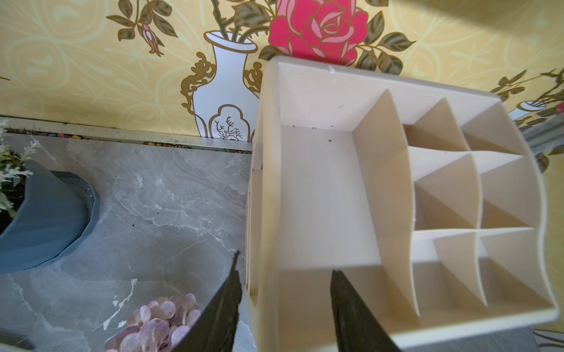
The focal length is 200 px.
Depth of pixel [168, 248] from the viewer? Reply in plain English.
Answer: Seen from the camera, pixel [168, 248] lies at a depth of 31.7 centimeters.
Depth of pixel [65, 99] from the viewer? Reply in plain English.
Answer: Seen from the camera, pixel [65, 99] lies at a depth of 32.3 centimeters.
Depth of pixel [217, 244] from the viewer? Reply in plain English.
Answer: Seen from the camera, pixel [217, 244] lies at a depth of 33.5 centimeters.
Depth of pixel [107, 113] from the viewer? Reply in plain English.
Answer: Seen from the camera, pixel [107, 113] lies at a depth of 35.5 centimeters.
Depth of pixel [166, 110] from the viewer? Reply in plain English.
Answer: Seen from the camera, pixel [166, 110] lies at a depth of 35.5 centimeters.
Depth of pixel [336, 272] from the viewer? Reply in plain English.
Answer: Seen from the camera, pixel [336, 272] lies at a depth of 9.0 centimeters.
